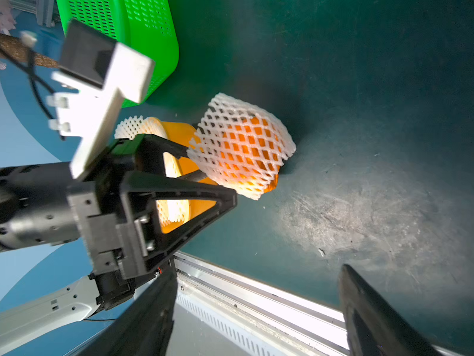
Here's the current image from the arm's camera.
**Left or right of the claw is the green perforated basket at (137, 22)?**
left

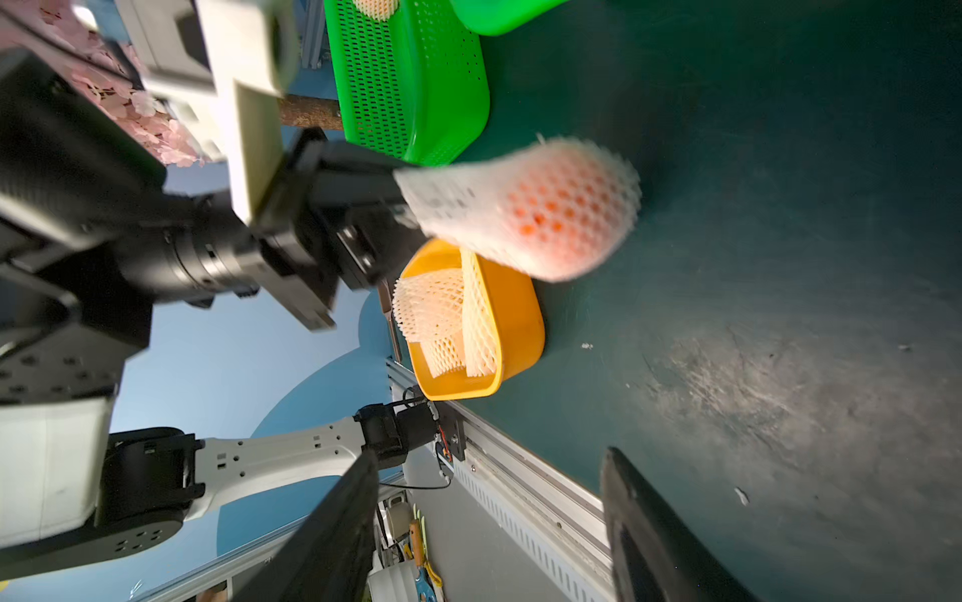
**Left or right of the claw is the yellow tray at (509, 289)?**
right

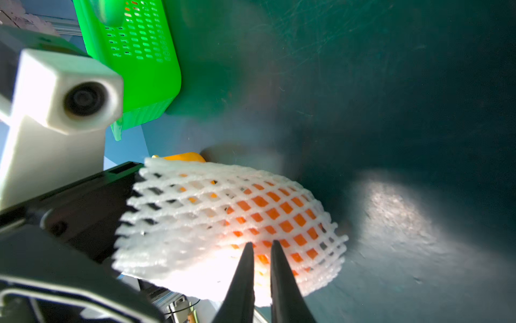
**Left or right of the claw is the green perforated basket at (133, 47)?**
left

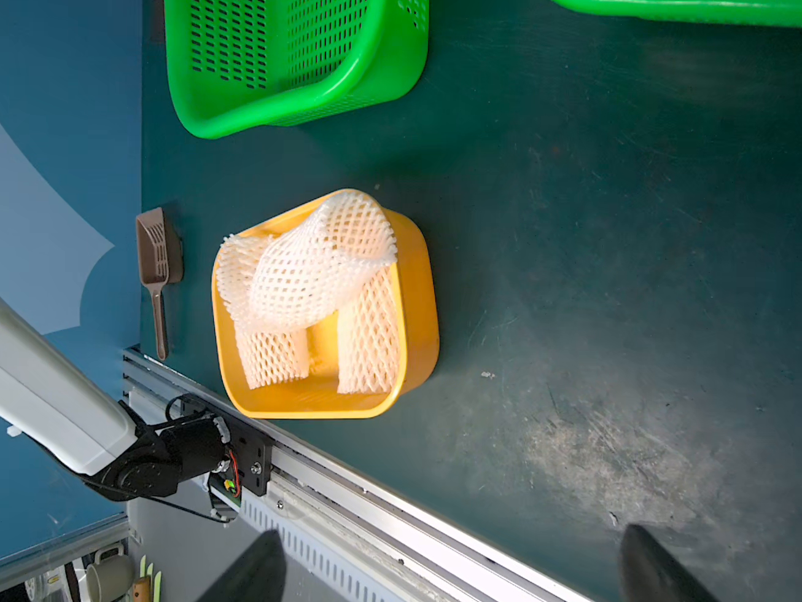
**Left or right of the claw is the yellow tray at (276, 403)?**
left

